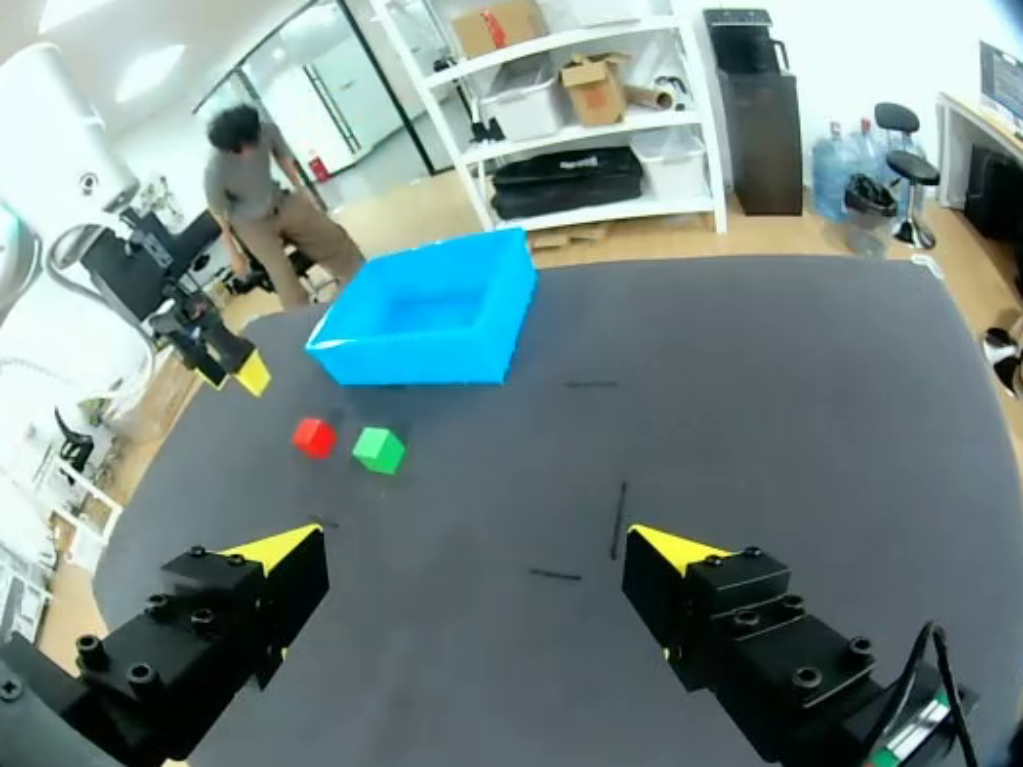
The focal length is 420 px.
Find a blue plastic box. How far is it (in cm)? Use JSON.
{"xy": [430, 315], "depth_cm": 50.7}
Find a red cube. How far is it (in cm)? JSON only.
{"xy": [313, 434], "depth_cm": 40.4}
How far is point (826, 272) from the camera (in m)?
0.313
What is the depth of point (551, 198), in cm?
173.4
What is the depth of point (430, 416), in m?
0.395
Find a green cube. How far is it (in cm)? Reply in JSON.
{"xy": [379, 447], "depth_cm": 35.2}
